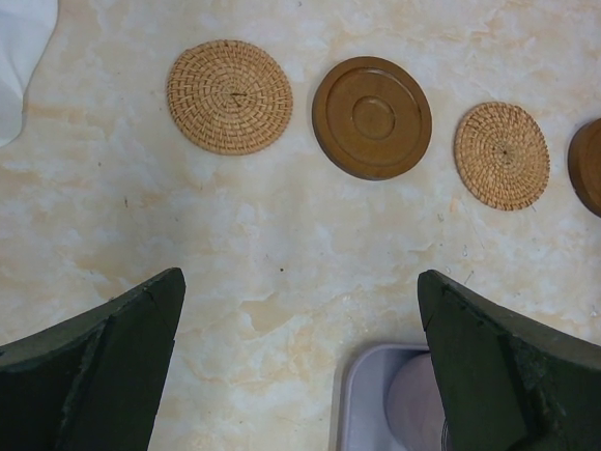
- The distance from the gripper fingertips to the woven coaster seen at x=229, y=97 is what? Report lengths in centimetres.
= 22.1
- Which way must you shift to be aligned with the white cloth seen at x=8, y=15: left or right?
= left
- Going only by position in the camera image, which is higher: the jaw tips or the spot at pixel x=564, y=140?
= the spot at pixel x=564, y=140
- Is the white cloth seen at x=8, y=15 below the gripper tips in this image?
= no
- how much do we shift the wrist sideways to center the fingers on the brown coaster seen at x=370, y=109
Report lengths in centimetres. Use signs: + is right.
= 5.9
